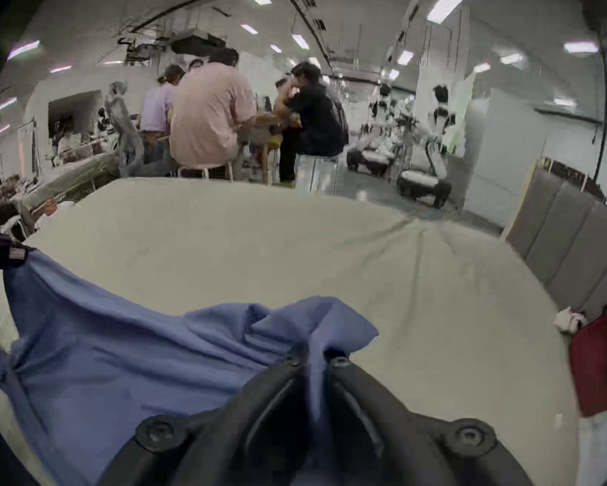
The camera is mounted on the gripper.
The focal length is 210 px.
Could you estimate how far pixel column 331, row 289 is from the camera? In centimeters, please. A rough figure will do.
35 centimeters.
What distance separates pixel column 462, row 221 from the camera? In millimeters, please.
2109 millimeters.
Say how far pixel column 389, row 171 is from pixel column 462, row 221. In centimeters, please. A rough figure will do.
160 centimeters.
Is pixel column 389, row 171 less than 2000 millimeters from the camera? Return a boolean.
False
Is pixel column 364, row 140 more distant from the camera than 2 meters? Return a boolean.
True
